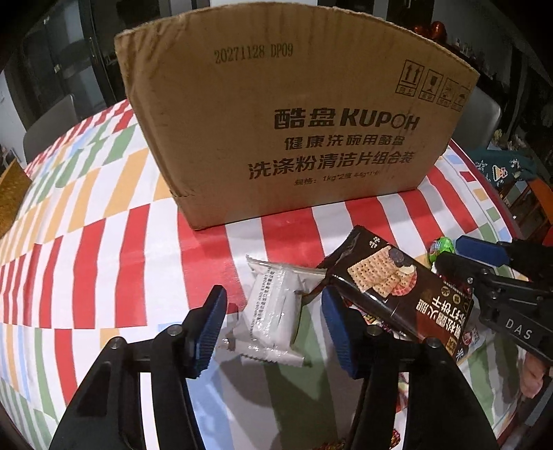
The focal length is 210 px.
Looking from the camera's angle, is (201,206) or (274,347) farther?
(201,206)

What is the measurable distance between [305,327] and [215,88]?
14.6 cm

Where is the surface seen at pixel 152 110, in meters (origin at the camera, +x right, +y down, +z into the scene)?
(-0.055, -0.057, 0.073)

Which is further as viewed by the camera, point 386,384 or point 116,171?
point 116,171

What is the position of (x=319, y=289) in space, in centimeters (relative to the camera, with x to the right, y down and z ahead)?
(3.2, 3.8, 14.4)

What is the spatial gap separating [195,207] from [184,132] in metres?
0.062

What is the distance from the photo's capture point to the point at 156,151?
0.309 feet

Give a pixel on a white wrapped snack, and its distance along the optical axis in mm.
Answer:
(272, 311), 113 mm

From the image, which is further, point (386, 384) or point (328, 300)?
point (328, 300)

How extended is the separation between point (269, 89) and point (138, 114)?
0.063m

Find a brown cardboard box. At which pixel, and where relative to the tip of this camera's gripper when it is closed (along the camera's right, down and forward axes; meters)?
[294,131], offset (0.011, -0.091, -0.025)

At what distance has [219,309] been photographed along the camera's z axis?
0.104 m

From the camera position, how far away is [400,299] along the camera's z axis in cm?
11.4

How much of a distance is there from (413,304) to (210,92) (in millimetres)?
162

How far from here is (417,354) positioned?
6.1cm

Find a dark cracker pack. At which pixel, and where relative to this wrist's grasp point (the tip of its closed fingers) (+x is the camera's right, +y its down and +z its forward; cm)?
(397, 290), offset (8.0, 0.1, -1.2)

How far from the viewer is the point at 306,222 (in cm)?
17.4

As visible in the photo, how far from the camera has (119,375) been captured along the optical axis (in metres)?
0.047

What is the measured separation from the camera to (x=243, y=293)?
0.474 ft

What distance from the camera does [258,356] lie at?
4.48 inches
